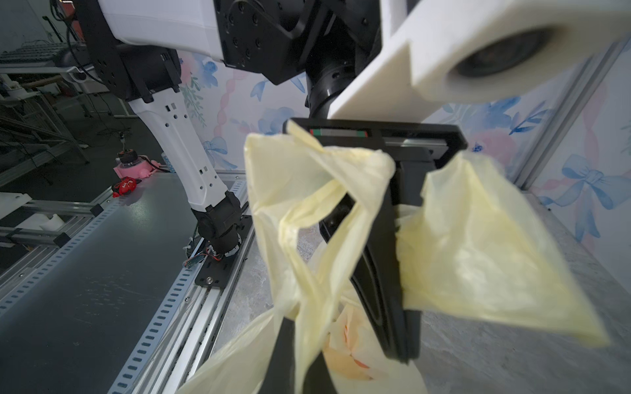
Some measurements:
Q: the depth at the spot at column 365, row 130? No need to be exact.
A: 11cm.
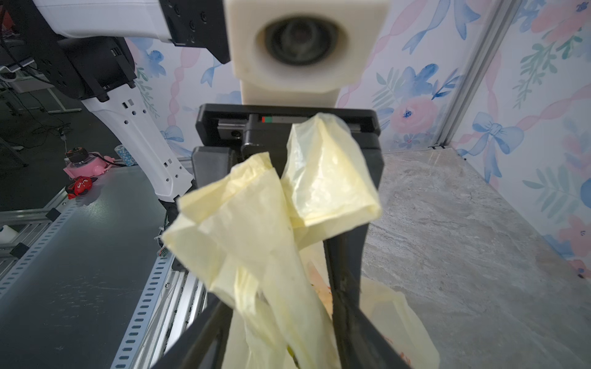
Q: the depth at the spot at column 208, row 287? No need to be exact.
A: 7cm.
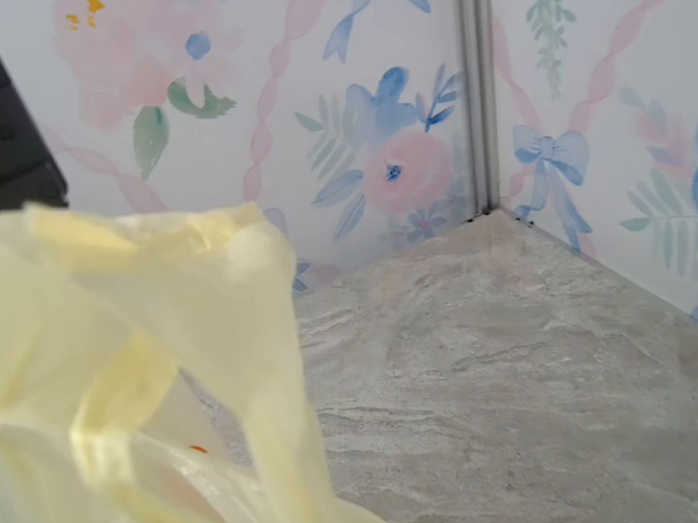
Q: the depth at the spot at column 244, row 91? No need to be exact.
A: 68cm.
